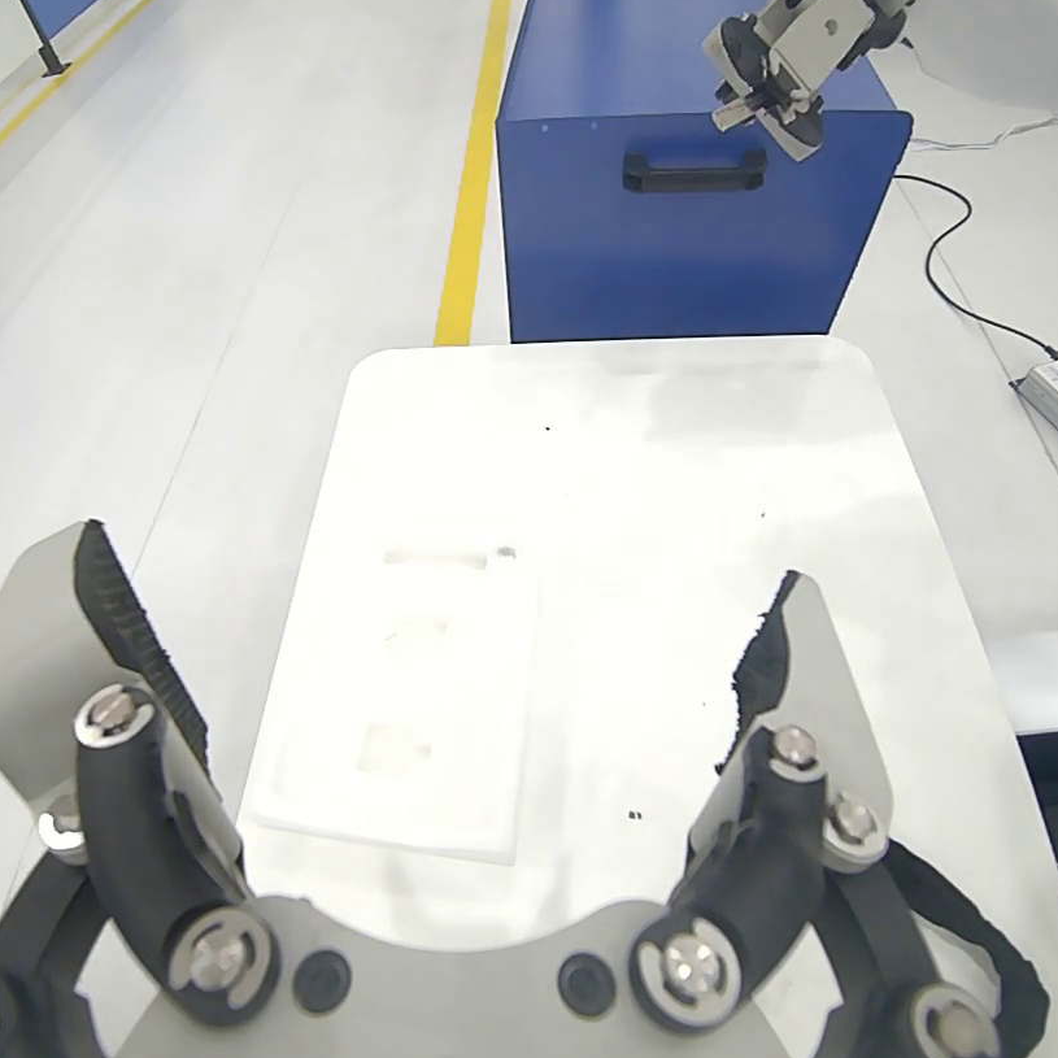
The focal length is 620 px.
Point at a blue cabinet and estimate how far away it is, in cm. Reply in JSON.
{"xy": [676, 239], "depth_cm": 69.8}
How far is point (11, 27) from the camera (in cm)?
308.0
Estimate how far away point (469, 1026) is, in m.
0.056
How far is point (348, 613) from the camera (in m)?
0.540
